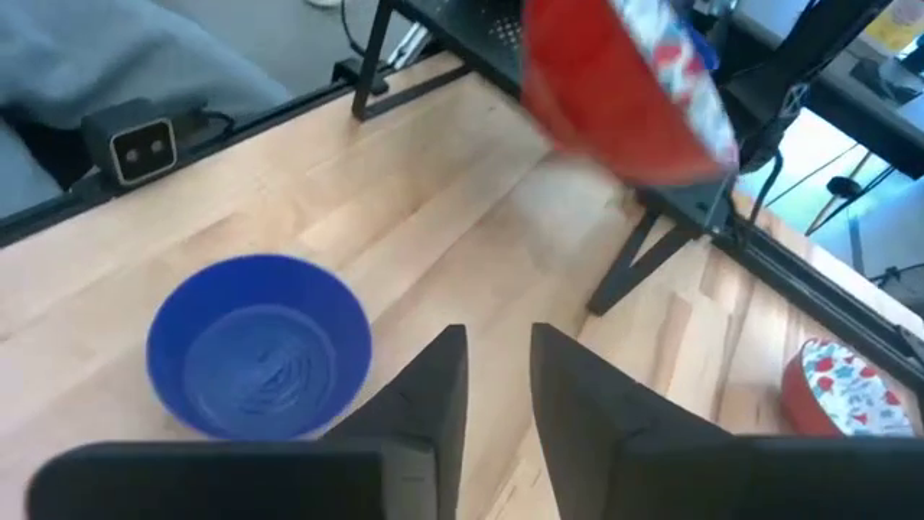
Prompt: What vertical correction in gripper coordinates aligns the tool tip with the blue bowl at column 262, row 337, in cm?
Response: The gripper's vertical error to the blue bowl at column 262, row 337, expressed in its own frame, is 9.9 centimeters down.

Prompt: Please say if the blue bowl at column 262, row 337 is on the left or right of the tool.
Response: Compared with the jaws, the blue bowl at column 262, row 337 is off to the left.

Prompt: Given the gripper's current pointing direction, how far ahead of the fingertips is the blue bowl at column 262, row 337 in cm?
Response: Projected onto the approach axis, the distance from the fingertips to the blue bowl at column 262, row 337 comes to 17.9 centimeters.

